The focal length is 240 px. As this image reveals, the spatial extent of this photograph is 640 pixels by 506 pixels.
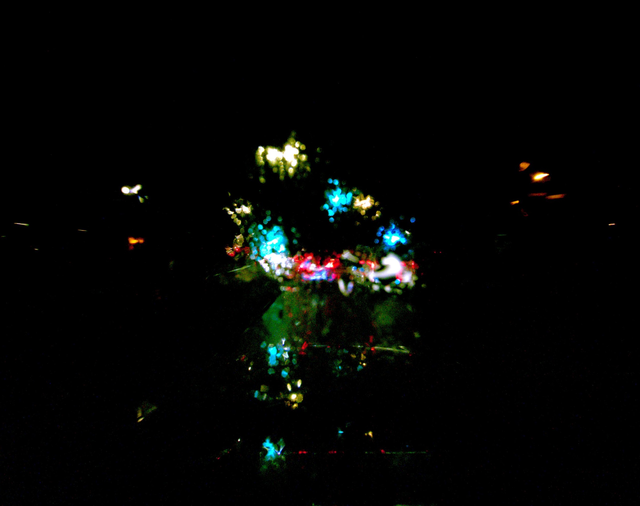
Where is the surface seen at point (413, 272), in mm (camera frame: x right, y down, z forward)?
(3155, 743, 8519)

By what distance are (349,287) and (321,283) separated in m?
1.52

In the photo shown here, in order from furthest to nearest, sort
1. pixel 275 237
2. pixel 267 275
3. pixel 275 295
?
1. pixel 267 275
2. pixel 275 237
3. pixel 275 295

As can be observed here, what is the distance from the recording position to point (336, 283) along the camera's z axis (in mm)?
10321

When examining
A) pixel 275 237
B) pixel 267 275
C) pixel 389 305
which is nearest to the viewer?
pixel 389 305

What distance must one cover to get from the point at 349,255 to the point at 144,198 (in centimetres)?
3953

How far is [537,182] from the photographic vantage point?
1364 cm

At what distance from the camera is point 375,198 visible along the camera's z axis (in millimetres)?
17085

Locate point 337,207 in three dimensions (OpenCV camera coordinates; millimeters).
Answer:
(908, -3125, 17090)

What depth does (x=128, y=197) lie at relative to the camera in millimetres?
20357

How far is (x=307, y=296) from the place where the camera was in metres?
10.2

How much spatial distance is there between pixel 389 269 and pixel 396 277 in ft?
1.22

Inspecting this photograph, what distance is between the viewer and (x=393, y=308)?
825 centimetres

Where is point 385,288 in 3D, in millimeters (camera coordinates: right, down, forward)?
(2118, 1252, 8329)

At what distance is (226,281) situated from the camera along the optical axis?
14.7 m

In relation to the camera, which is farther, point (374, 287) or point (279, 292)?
point (279, 292)

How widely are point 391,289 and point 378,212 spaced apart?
9726 millimetres

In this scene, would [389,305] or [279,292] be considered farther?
[279,292]

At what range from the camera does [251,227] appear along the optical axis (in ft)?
106

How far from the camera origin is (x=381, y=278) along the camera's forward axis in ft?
27.6

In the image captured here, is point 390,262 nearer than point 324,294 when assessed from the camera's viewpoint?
Yes

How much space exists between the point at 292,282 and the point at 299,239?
194ft

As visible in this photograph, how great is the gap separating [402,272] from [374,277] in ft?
3.29
